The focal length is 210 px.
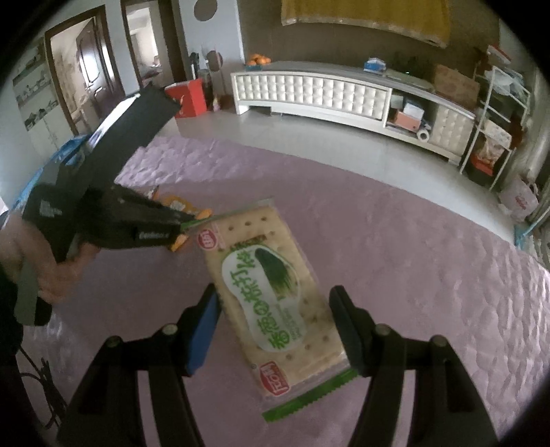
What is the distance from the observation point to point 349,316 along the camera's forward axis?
0.084 meters

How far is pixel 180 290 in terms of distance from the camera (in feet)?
0.578

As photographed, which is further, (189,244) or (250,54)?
(250,54)

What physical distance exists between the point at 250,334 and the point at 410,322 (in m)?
0.136

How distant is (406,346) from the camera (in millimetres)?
61

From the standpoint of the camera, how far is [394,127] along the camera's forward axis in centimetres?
106.4

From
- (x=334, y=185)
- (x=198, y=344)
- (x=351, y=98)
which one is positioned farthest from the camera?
(x=351, y=98)

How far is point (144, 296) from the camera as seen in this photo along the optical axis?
0.172m

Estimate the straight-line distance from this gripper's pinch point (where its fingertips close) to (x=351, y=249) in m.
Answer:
0.096

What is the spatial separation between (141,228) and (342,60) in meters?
1.689

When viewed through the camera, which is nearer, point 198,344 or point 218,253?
point 198,344

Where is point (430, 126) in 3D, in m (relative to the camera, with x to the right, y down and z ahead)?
(0.965, -0.671, 0.911)

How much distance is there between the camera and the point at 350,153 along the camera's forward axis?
1.065 m

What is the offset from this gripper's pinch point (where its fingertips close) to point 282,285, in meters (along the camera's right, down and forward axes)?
(0.002, -0.008, -0.015)

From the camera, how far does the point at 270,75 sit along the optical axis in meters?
1.140

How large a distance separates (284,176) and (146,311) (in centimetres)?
22.1

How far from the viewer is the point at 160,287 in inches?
7.02

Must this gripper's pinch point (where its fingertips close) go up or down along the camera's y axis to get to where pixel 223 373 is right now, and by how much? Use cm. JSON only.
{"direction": "down", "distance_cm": 7.0}

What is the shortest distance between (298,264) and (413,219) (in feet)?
0.564

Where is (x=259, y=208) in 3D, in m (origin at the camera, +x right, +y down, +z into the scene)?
(-0.011, -0.017, 0.139)

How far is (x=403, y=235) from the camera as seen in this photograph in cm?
19.4

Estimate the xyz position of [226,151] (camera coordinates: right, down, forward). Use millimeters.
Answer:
(-78, -131, 311)

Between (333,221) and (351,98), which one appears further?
(351,98)

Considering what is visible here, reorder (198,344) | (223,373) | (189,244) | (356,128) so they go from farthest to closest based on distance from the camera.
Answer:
(356,128), (189,244), (223,373), (198,344)

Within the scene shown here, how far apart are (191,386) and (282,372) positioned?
9.3 centimetres

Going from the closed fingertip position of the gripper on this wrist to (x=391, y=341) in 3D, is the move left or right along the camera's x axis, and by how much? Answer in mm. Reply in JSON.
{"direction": "right", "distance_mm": 43}

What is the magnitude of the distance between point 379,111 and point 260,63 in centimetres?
89.7
